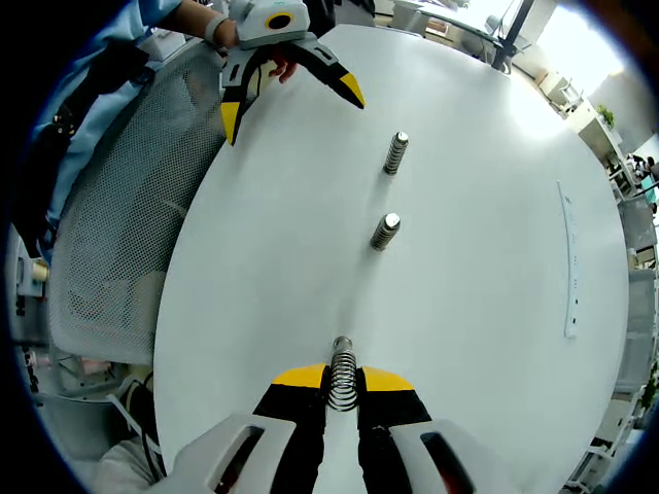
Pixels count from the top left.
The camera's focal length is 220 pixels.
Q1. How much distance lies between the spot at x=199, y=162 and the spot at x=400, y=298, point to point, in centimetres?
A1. The distance is about 32.4 centimetres.

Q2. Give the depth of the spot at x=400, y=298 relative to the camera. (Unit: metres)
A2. 0.205 metres.

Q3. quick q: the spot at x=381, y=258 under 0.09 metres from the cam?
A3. No

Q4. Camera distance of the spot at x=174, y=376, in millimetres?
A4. The spot at x=174, y=376 sits about 183 millimetres away.

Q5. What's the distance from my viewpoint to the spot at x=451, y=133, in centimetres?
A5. Maybe 25.0 centimetres.

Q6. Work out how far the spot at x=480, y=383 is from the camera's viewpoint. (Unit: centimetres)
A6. The camera is 18.6 centimetres from the spot at x=480, y=383.

